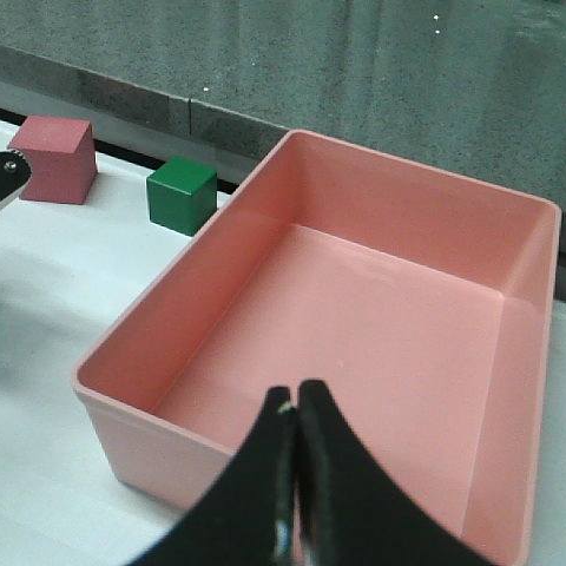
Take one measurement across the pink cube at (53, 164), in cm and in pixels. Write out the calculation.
Actual size ≈ 8.2 cm
Opposite edges: (53, 117), (53, 201)
Apparent size = 201 − 117 = 84 px
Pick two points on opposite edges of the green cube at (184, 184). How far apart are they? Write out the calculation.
Actual size ≈ 6.7 cm
Opposite edges: (169, 227), (193, 161)
Apparent size = √((193 − 169)² + (227 − 161)²) = 70 px
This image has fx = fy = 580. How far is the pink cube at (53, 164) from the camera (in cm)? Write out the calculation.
Distance = focal length × actual size / apparent size = 580 × 8.2 / 84 = 56.6 cm
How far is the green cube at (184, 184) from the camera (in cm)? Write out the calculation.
Distance = focal length × actual size / apparent size = 580 × 6.7 / 70 = 55.5 cm
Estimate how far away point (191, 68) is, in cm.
60.5
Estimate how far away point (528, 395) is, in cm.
34.9
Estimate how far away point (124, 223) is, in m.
0.560
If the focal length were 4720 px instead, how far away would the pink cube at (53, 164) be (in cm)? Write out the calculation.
Distance = focal length × actual size / apparent size = 4720 × 8.2 / 84 = 460.8 cm
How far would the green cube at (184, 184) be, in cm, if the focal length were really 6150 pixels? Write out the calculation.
Distance = focal length × actual size / apparent size = 6150 × 6.7 / 70 = 588.6 cm
